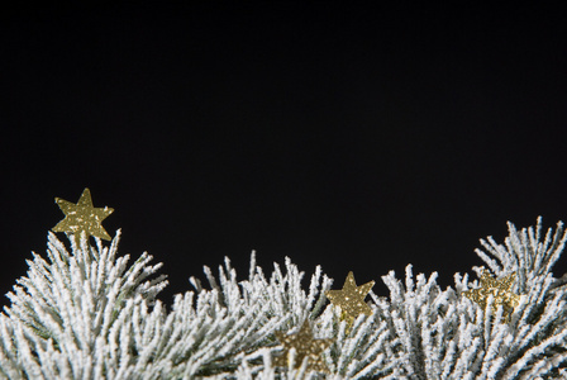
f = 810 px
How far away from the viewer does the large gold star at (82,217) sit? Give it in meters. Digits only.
0.507
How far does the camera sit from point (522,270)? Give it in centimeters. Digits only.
51.8
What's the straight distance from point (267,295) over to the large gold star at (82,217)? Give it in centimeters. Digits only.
12.6
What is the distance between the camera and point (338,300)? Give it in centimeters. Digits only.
47.0
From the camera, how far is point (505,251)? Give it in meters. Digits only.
0.532
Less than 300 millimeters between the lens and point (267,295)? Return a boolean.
False
